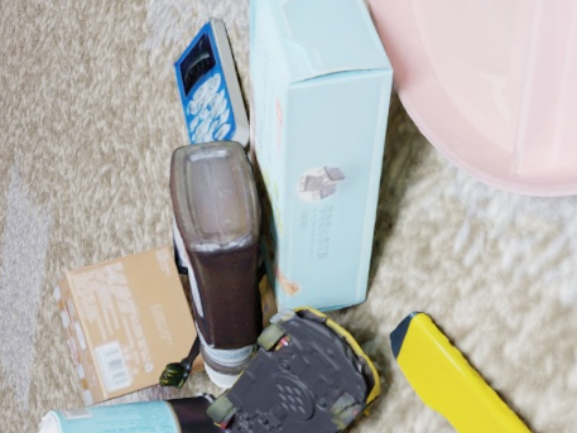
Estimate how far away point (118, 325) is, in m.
0.80
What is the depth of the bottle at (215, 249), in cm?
65.3
